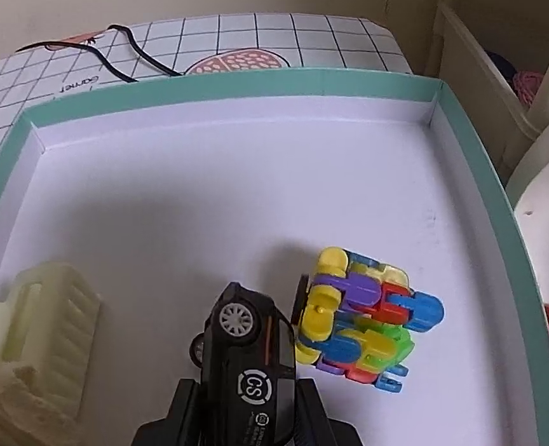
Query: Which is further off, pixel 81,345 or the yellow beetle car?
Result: I'd need a view that shows the yellow beetle car, and this one doesn't.
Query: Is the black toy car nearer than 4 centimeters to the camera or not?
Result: No.
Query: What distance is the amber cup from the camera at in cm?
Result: The camera can't see the amber cup from here.
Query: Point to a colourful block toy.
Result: 362,323
